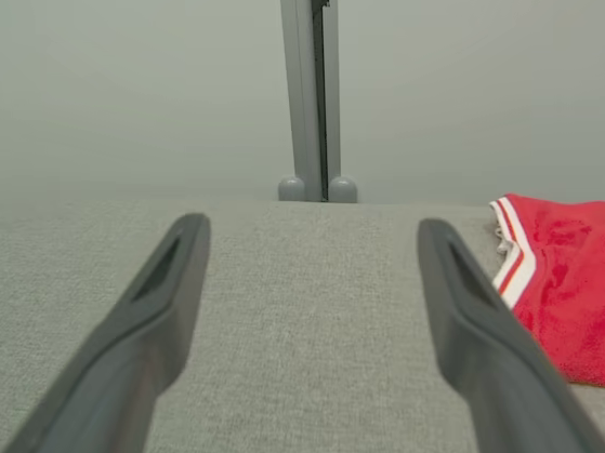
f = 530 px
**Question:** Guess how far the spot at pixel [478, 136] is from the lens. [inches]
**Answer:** 25.7 inches

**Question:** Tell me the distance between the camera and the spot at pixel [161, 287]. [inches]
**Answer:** 3.4 inches

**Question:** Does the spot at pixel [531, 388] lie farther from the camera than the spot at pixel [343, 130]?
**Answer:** No

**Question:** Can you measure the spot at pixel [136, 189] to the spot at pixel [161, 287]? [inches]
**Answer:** 29.0 inches

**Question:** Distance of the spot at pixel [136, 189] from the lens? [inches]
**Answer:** 30.9 inches

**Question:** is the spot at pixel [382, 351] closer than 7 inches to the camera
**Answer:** No

